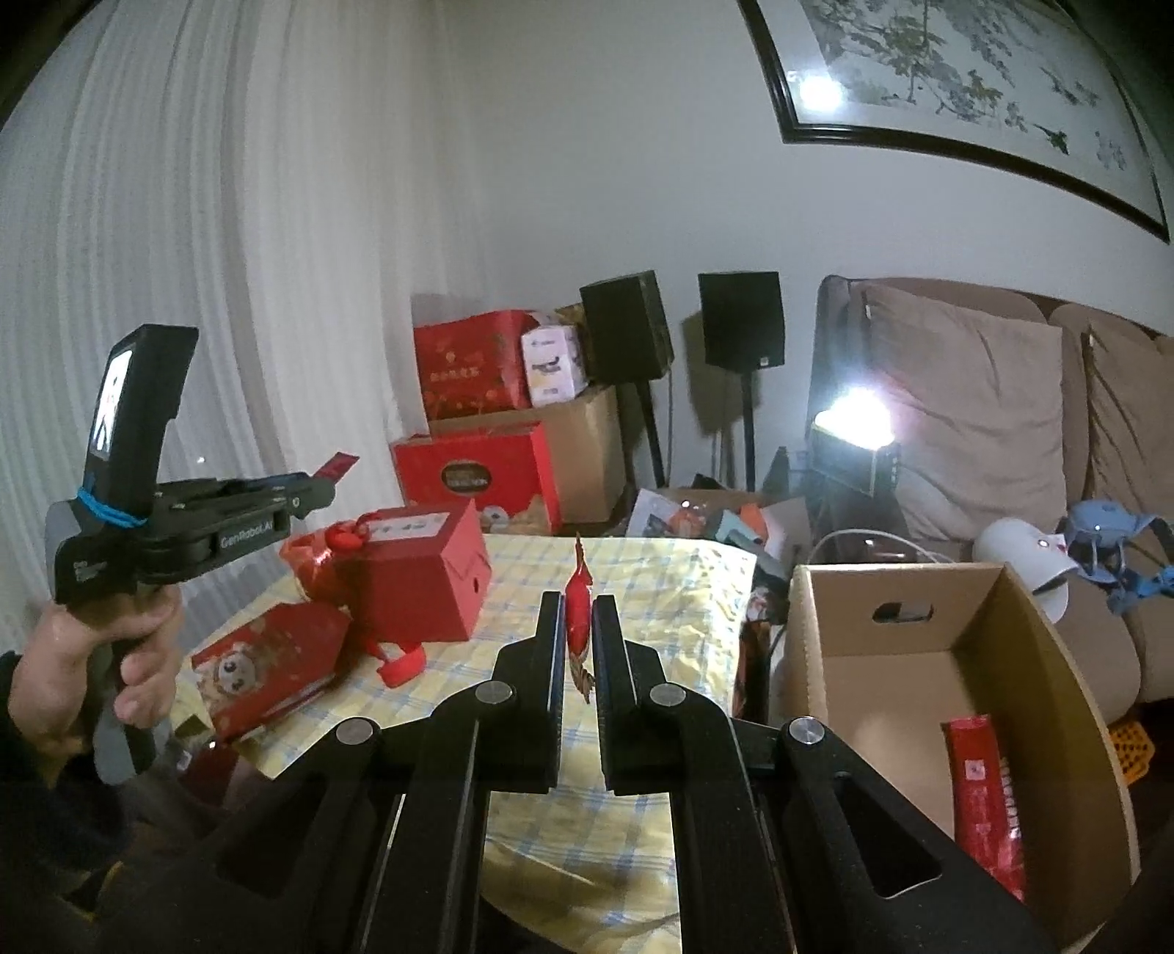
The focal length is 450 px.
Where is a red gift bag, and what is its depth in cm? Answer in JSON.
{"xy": [470, 362], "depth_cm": 88.9}
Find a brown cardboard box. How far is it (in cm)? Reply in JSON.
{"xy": [886, 684], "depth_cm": 32.9}
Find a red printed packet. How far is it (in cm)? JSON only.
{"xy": [577, 604], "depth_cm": 11.9}
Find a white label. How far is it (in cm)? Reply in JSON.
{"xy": [397, 528], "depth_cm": 41.9}
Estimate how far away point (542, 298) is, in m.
1.22
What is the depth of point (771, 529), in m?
0.79
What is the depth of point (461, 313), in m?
1.16
